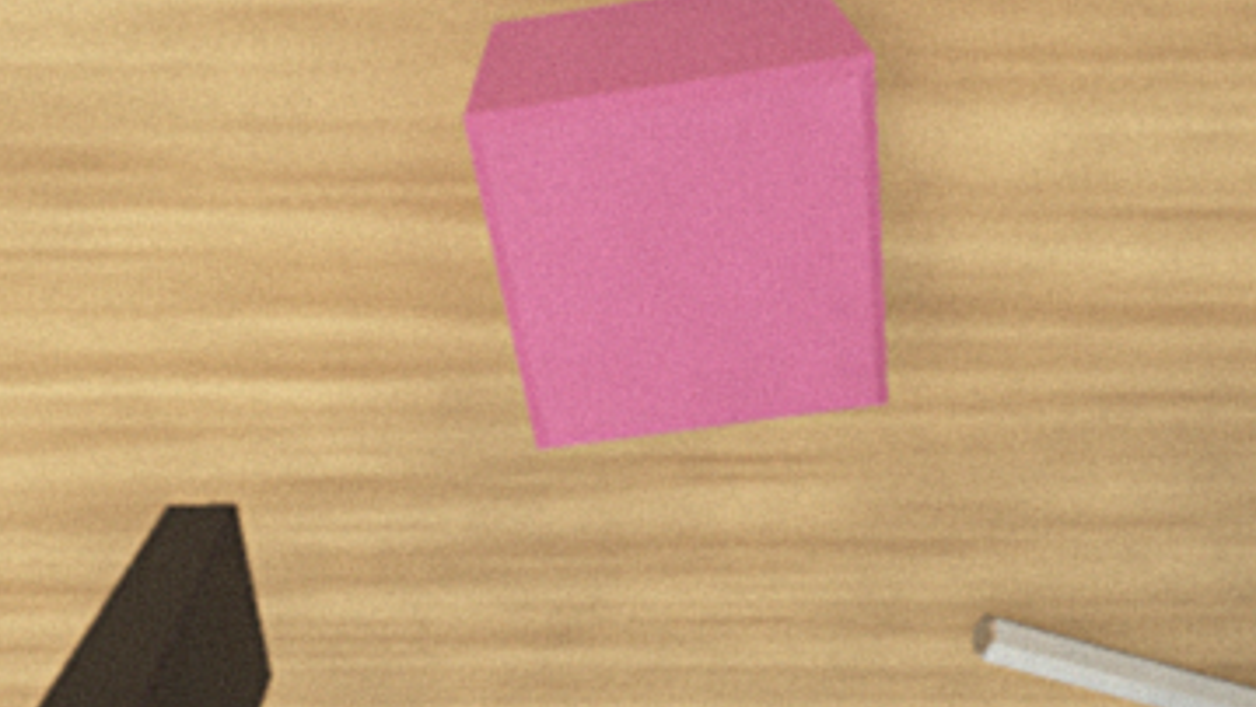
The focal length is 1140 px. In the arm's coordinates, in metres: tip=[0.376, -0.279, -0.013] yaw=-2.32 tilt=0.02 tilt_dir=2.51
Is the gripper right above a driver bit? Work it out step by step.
Driver bit: pixel (1159, 684)
Going straight down, the gripper lands at: (745, 378)
Gap right in the picture: about 0.060 m
Gap up in the picture: about -0.048 m
Picture right, in the arm's axes = (cos(yaw), sin(yaw)) = (cos(-2.32), sin(-2.32)) = (-0.681, -0.732)
Picture up, in the arm's axes = (-sin(yaw), cos(yaw)) = (0.732, -0.681)
Move = gap right * picture right + gap up * picture up = 0.060 * (-0.681, -0.732) + (-0.048) * (0.732, -0.681) = (-0.076, -0.011) m
Target = tip + move = (0.376, -0.279) + (-0.076, -0.011) = (0.300, -0.290) m
Distance to move = sqrt((-0.076)^2 + (-0.011)^2) = 0.077 m
Lined up (within 0.02 m)? 0.077 >= 0.02, so no
